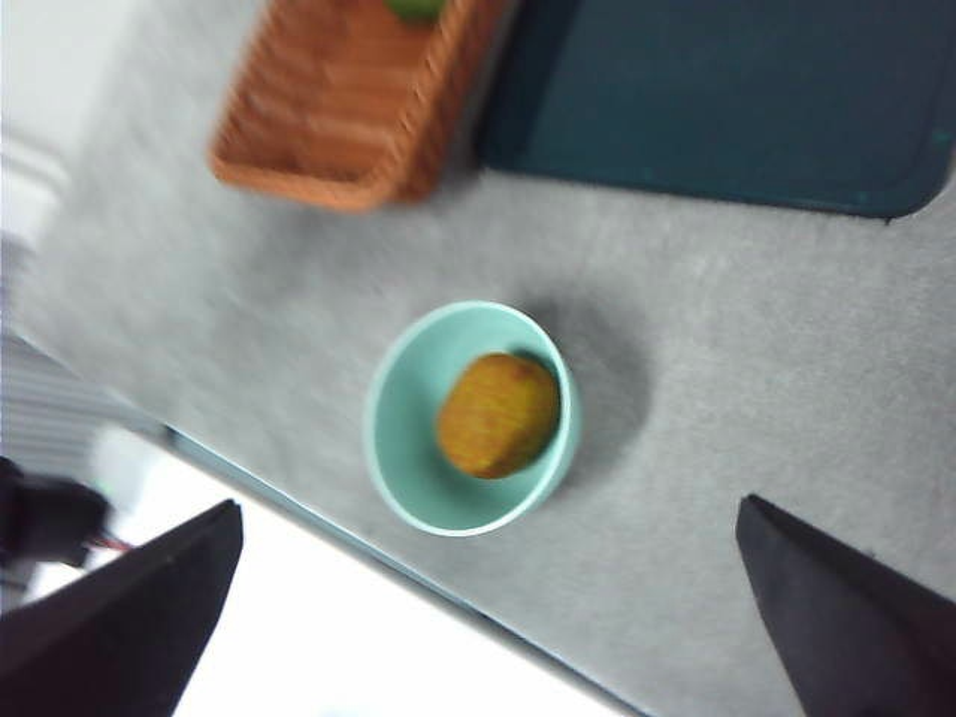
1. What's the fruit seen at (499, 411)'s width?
Roughly 5.7 cm.
